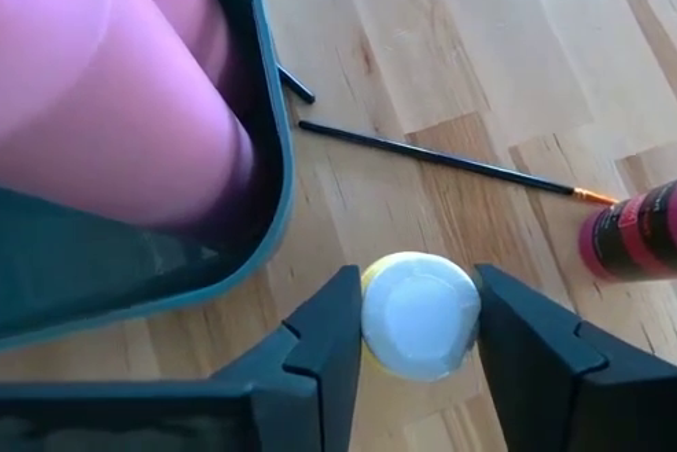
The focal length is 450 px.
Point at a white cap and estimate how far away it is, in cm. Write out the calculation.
Position in the image: (420, 313)
Endpoints: (420, 253), (420, 381)
Apparent size = 381 − 253 = 128 px
Real size ≈ 2.7 cm
Distance = focal length × real size / apparent size = 450 × 2.7 / 128 = 9.5 cm
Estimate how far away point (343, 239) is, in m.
0.198
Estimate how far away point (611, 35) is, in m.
0.223
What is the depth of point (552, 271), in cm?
19.8
